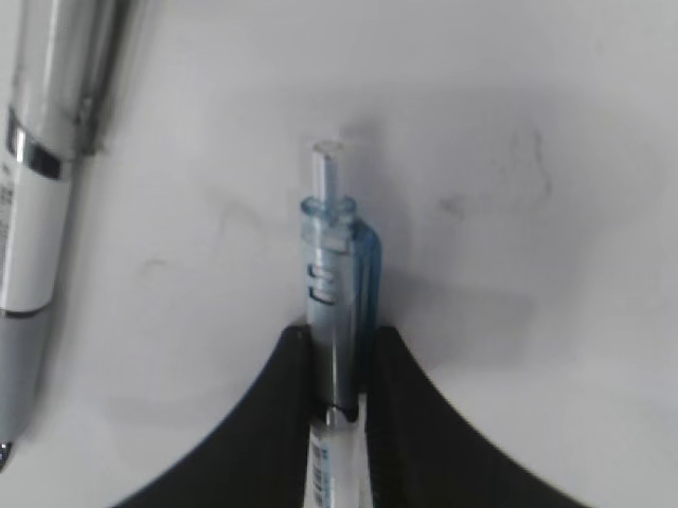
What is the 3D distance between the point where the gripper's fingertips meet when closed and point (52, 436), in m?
0.07

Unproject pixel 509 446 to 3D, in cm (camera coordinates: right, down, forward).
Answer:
(3.9, 4.9, 12.0)

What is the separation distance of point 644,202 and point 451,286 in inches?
1.45

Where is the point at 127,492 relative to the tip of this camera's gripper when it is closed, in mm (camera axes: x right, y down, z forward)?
(-54, 41, 14)

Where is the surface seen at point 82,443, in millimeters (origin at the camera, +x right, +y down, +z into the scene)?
(-63, 51, 127)

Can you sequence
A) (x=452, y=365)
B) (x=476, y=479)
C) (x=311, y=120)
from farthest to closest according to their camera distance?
(x=452, y=365) → (x=311, y=120) → (x=476, y=479)

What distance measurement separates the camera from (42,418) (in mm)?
124

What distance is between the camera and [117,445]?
0.416 ft

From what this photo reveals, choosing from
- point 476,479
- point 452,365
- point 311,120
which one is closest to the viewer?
point 476,479

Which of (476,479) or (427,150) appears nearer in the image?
(476,479)

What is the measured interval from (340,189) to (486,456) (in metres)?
0.05

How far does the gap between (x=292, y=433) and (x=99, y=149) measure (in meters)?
0.06

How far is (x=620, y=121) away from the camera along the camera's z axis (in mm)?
86

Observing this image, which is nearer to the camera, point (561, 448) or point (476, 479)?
point (476, 479)

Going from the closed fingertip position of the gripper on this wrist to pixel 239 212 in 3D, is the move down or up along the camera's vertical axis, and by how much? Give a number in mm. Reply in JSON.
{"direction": "up", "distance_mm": 29}

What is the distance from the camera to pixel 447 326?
4.18 inches

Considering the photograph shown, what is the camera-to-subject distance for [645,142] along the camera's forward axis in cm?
8.8

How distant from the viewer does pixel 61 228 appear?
3.81 inches

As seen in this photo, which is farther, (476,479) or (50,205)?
(50,205)

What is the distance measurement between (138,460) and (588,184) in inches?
4.70

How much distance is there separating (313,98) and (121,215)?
43mm

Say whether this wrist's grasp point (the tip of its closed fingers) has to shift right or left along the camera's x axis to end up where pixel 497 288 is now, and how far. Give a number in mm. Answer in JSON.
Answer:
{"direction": "right", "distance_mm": 32}

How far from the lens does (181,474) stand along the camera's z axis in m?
0.07

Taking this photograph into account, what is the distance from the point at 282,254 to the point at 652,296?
7.2 cm

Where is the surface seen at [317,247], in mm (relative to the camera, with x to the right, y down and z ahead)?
(-4, 2, 94)

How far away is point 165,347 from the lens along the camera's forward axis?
112mm

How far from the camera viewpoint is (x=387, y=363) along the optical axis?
9.7 cm
